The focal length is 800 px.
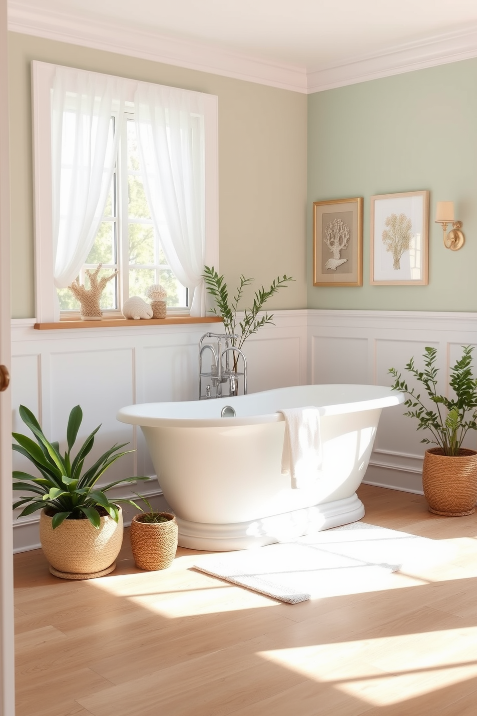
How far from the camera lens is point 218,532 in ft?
12.7

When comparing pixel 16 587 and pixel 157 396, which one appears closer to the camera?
pixel 16 587

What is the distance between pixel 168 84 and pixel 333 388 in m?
2.02

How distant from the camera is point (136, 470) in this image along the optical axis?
4.50 meters

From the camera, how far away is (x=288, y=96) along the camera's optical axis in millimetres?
5260

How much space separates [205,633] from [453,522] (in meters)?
1.91

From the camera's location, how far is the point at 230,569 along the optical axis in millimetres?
3581

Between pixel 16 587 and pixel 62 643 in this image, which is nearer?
pixel 62 643

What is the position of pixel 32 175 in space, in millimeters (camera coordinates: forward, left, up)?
(3989, 1027, 911)

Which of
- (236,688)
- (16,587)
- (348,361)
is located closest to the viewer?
(236,688)

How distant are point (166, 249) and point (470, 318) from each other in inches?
70.9

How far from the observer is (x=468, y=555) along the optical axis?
3798 mm

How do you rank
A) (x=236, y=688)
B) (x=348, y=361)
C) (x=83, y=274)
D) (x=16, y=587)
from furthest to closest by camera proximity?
(x=348, y=361)
(x=83, y=274)
(x=16, y=587)
(x=236, y=688)

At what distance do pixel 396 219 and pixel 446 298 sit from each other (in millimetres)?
600

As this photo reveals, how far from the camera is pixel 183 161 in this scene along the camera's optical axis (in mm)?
4623

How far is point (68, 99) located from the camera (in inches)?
161

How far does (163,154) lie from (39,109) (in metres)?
0.77

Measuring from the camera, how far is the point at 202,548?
386 cm

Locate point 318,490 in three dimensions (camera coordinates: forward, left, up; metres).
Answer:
(4.15, -0.41, -0.69)

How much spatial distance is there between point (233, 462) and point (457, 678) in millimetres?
1467

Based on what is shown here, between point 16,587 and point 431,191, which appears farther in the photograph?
point 431,191

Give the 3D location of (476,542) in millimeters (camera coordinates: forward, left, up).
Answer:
(4009, -1195, -922)

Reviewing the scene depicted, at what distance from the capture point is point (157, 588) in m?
3.40
